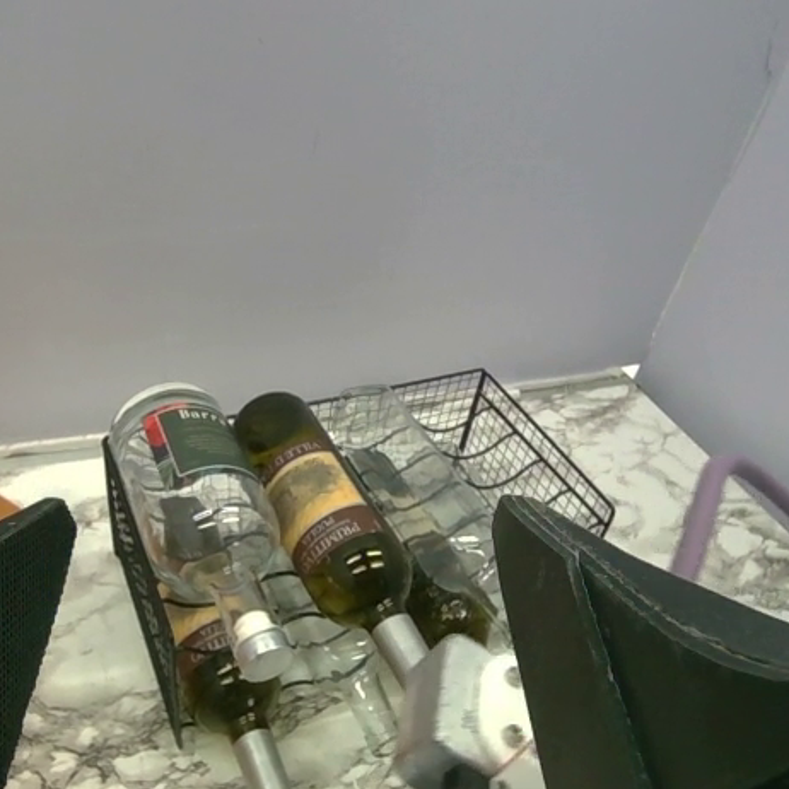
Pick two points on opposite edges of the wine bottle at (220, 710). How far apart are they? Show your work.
Real size ≈ 6.1 cm
Endpoints: (190, 716), (276, 700)
Size in the image = √((276 - 190)² + (716 - 700)²) = 87 px
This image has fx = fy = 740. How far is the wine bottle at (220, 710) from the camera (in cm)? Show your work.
Distance from the camera = focal length × real size / size in the image = 740 × 6.1 / 87 = 51.9 cm
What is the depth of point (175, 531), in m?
0.486
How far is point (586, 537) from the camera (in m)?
0.116
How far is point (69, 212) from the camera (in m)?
0.637
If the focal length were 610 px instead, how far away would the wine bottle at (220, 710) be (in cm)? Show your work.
Distance from the camera = focal length × real size / size in the image = 610 × 6.1 / 87 = 42.8 cm
